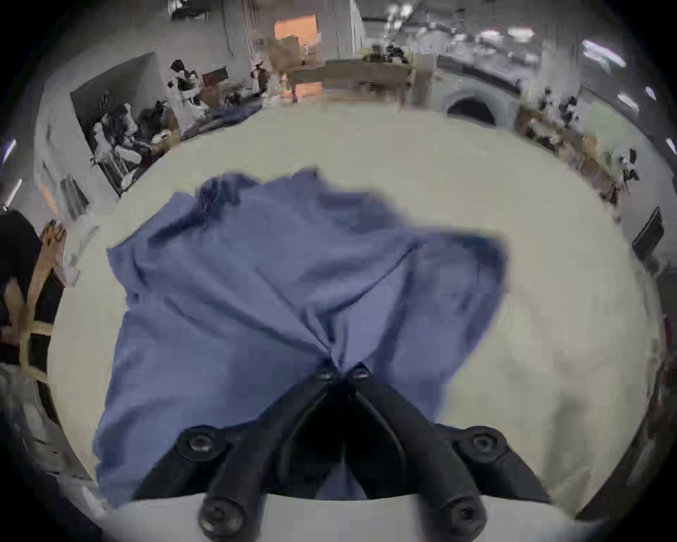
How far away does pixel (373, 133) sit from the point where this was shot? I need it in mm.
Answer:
353 mm or so.
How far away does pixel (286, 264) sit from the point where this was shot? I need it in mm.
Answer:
190 mm or so.
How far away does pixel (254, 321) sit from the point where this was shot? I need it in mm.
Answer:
167 mm or so.
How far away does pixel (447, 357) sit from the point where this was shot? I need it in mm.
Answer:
143 mm or so.
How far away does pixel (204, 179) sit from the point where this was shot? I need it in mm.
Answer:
287 mm or so.
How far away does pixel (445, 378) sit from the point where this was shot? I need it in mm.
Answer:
134 mm or so.
